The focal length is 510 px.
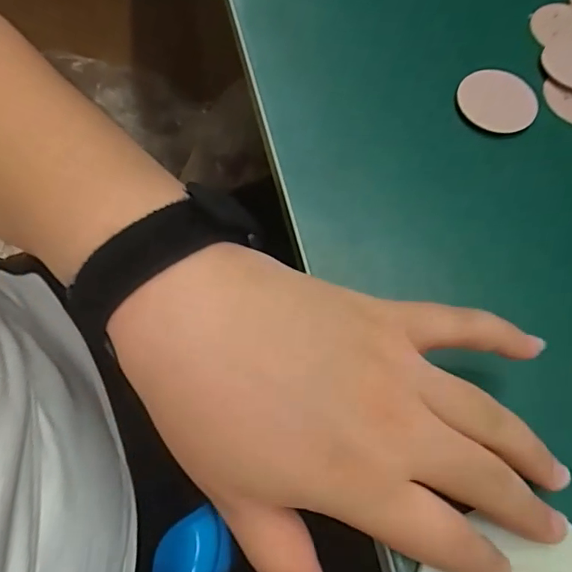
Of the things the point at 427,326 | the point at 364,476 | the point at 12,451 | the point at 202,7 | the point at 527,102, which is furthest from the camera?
the point at 202,7

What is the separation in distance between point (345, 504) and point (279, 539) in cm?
2.8

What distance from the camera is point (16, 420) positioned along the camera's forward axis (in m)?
0.249

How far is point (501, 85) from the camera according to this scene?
285mm

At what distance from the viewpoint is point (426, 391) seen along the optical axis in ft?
0.584

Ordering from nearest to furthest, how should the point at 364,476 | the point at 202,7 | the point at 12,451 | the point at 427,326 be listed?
the point at 364,476, the point at 427,326, the point at 12,451, the point at 202,7

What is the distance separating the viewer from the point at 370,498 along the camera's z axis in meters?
0.162

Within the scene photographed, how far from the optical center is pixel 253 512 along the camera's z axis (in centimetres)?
17.0

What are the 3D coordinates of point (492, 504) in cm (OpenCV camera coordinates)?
(7.2, 7.7, 18.0)

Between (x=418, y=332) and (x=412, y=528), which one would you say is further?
(x=418, y=332)

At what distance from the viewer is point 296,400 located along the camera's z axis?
16.2cm

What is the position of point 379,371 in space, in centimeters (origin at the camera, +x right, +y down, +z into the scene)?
(3.2, 2.9, 17.3)

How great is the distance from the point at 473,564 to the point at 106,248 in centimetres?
16.1

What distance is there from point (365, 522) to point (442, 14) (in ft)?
2.659

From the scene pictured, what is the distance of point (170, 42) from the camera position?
0.880 m

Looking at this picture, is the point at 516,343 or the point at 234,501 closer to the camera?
the point at 234,501

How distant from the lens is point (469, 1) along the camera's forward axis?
2.361 feet

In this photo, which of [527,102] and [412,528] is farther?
[527,102]

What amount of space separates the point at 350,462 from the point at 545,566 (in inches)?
4.11

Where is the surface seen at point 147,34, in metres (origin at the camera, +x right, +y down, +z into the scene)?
(-0.237, -0.428, 0.873)

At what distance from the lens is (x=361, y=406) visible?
164mm

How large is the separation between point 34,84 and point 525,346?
0.239 metres

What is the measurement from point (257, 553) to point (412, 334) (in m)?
0.095
